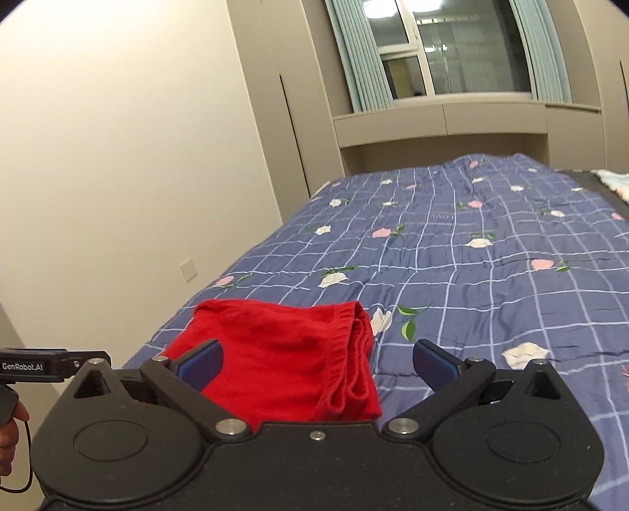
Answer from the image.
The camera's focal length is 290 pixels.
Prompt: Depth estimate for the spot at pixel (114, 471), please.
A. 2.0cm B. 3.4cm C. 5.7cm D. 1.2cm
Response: B

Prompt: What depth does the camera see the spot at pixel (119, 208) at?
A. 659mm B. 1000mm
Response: B

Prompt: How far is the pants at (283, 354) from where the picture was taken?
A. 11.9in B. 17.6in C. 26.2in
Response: A

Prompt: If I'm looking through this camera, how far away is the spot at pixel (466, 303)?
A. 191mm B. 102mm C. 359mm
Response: C

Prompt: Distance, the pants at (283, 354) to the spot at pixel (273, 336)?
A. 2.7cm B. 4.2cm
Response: A

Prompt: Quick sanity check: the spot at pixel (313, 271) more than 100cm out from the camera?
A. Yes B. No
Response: B

